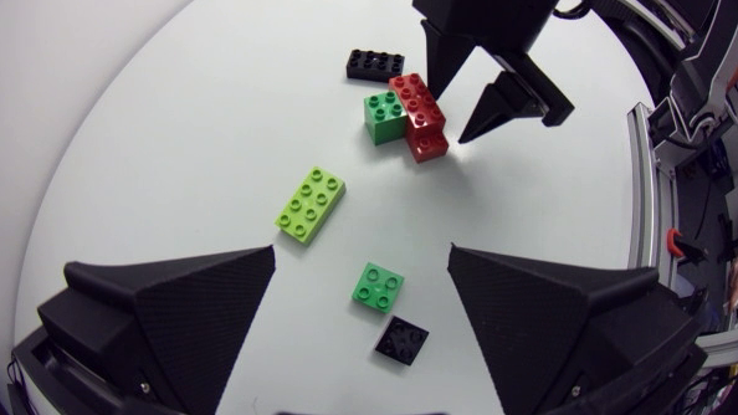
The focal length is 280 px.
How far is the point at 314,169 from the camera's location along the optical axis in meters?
0.240

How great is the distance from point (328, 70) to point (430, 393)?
1.166 ft

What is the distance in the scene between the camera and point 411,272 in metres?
0.234

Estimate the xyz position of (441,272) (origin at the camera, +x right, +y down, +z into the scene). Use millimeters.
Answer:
(62, 57, 233)

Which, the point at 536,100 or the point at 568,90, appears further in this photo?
the point at 568,90

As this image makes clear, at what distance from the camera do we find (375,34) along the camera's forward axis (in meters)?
0.329

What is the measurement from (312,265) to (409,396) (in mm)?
144

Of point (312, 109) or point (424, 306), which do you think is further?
point (312, 109)

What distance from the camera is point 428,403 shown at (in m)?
0.196

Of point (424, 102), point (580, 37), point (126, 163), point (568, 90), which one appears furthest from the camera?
point (580, 37)

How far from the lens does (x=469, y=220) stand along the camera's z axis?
247 millimetres

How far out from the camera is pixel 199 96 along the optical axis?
30.3cm

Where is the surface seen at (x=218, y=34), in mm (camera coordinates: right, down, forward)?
(-247, -278, 348)

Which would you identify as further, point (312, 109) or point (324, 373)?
point (312, 109)

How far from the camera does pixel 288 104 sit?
11.47 inches

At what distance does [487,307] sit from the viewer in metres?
0.080

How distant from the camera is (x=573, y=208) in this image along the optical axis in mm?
248

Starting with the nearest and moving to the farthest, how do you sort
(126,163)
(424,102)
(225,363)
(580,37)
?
(225,363)
(424,102)
(126,163)
(580,37)

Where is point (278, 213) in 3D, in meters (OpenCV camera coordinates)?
(-0.083, 0.006, 0.251)

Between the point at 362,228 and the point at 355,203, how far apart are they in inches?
0.93

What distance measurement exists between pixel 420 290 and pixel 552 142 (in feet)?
0.744

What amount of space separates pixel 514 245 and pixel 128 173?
0.459m
